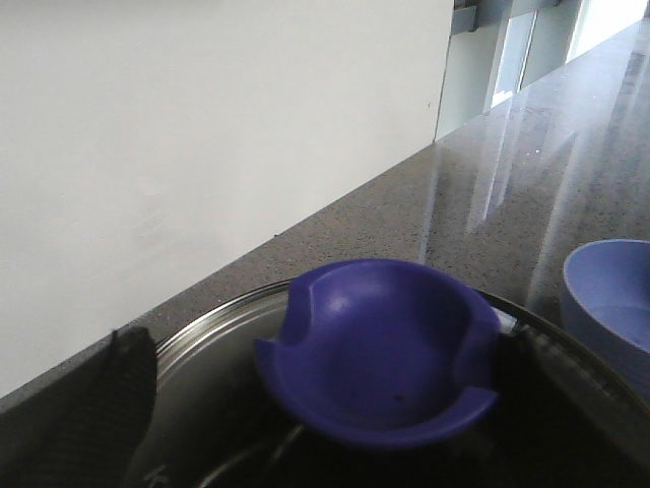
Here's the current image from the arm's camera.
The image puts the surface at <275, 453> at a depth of 20.0cm.
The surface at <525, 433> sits 9.8cm from the camera.
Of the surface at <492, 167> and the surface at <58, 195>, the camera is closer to the surface at <58, 195>.
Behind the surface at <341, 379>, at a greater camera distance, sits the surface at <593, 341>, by 21.2cm.
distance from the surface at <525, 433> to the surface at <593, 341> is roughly 27.2cm
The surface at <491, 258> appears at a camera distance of 49.0cm.
